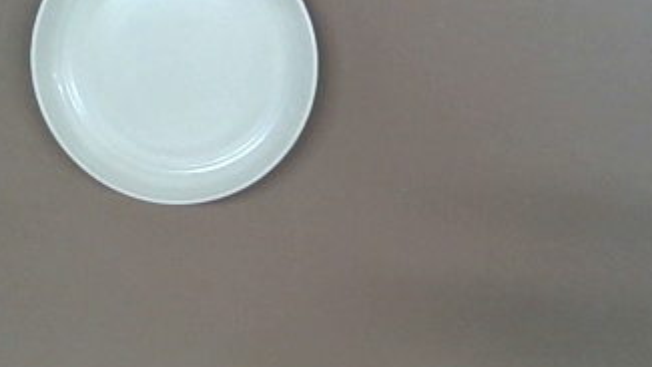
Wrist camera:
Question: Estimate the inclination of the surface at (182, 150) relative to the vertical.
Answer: 84°.

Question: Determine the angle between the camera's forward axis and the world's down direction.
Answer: 16°.

